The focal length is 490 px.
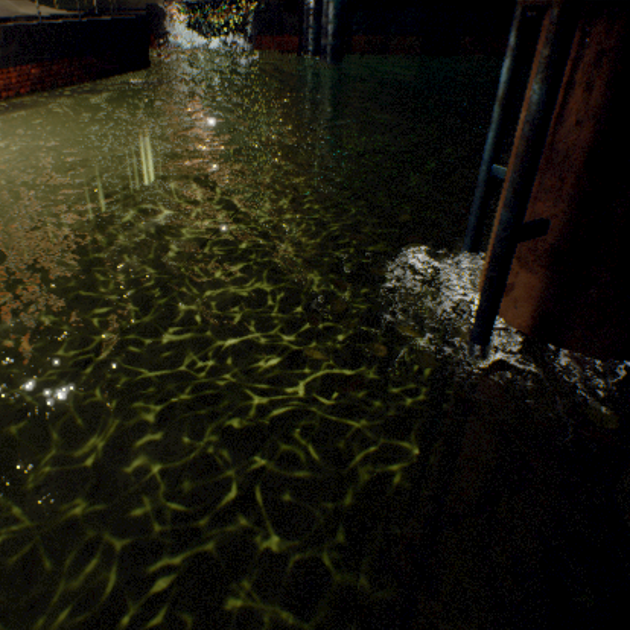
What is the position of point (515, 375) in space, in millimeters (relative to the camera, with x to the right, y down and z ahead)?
(1053, 308, 2817)

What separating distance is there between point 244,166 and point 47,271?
9.27 metres

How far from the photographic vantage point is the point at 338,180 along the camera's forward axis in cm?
1630

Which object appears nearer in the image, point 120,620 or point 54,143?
point 120,620

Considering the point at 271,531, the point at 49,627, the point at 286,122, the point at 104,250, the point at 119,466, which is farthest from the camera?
the point at 286,122

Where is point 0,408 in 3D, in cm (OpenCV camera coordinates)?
(-479, 142, 701)

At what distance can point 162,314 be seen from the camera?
9609 mm

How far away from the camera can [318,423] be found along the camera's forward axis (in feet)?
24.6

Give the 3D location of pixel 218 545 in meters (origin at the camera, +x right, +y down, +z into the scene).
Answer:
(-1.20, 2.75, 6.00)

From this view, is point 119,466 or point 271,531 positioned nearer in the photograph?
point 271,531

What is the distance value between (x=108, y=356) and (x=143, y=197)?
6.11 m

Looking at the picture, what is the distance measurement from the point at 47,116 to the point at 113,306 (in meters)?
4.12

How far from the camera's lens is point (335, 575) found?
5681mm

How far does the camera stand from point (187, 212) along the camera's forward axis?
13.3m

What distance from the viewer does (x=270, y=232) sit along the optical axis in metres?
13.5

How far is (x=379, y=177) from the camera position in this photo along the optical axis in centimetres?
1630

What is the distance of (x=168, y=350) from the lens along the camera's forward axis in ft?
29.2

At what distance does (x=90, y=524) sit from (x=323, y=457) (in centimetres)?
313

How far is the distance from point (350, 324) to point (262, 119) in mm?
16333

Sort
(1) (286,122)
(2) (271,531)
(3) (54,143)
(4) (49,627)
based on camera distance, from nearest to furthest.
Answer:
(4) (49,627)
(2) (271,531)
(3) (54,143)
(1) (286,122)

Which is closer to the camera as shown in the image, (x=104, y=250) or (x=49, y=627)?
(x=49, y=627)

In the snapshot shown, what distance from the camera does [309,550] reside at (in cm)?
595

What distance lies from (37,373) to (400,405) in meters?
5.90
